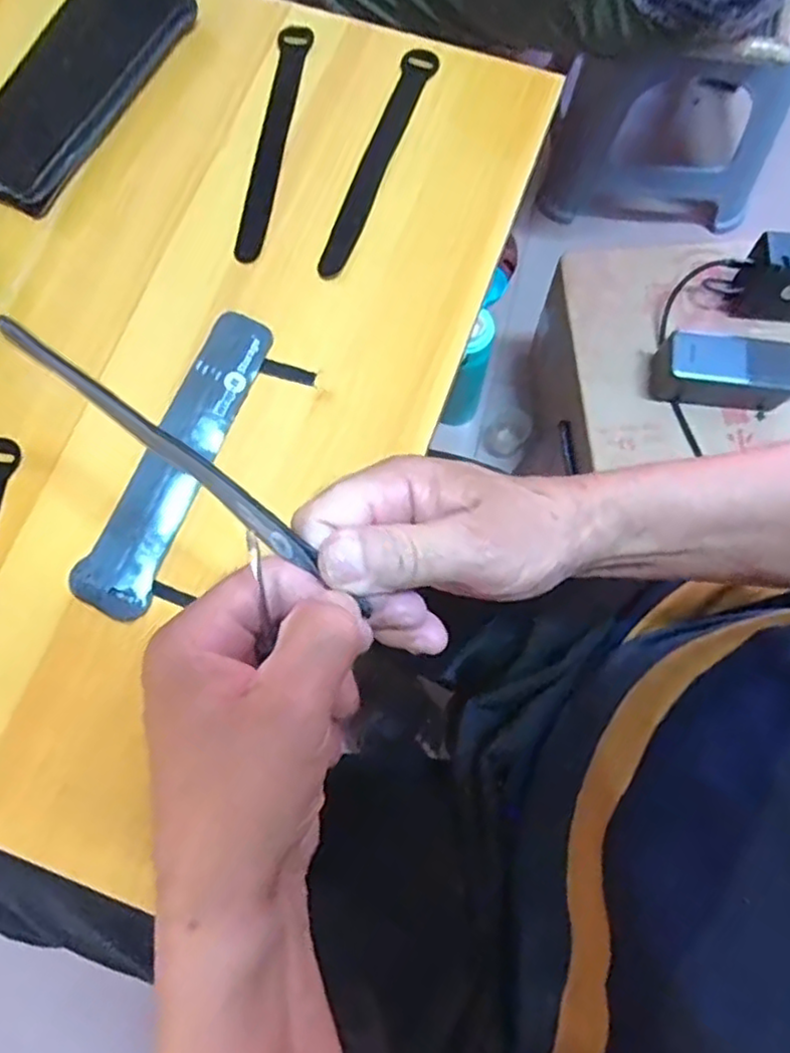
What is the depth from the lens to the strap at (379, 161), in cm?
48.3
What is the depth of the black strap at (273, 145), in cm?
49.0
